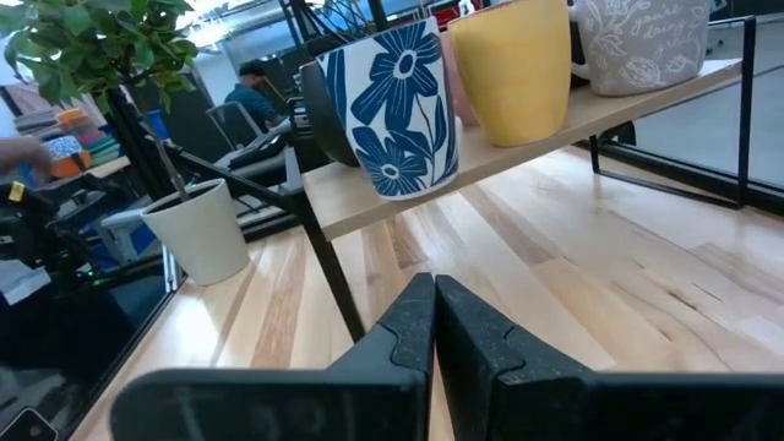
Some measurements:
What's the end-to-end length of the white mug at (390, 110) (mm)? No need to be exact.
About 108 mm.
How wide does the hand have to open to take the white mug at (390, 110) (mm)? No need to be exact.
About 75 mm.
